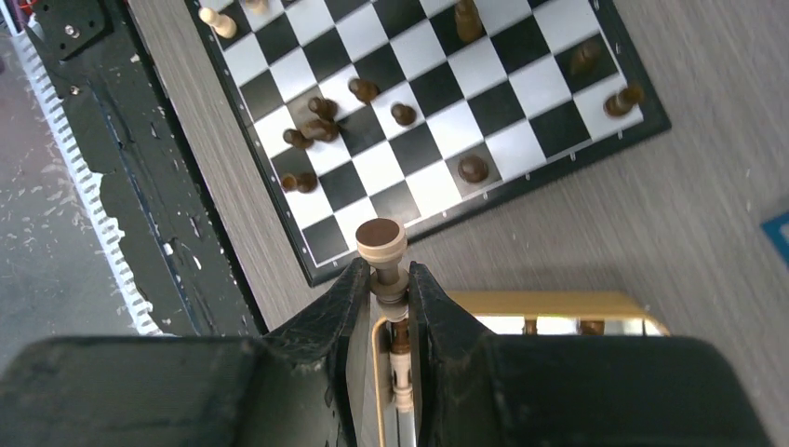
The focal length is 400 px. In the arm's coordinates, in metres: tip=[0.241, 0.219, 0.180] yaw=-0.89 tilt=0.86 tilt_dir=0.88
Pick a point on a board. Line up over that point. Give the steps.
Board: at (502, 104)
Spot straight below the gripper: (388, 270)
Offset right in the picture ~ 0.044 m
Offset up in the picture ~ 0.094 m
Picture right, in the arm's axes = (cos(yaw), sin(yaw)) = (cos(-0.89), sin(-0.89)) = (0.629, -0.777)
Picture up, in the arm's axes = (-sin(yaw), cos(yaw)) = (0.777, 0.629)
Move = offset right * picture right + offset up * picture up = 0.044 * (0.629, -0.777) + 0.094 * (0.777, 0.629) = (0.101, 0.025) m
Goal = tip + move = (0.241, 0.219) + (0.101, 0.025) = (0.342, 0.244) m
Length of the move = sqrt(0.101**2 + 0.025**2) = 0.104 m
Lined up before moving (within 0.02 m)? 0.104 >= 0.02, so no
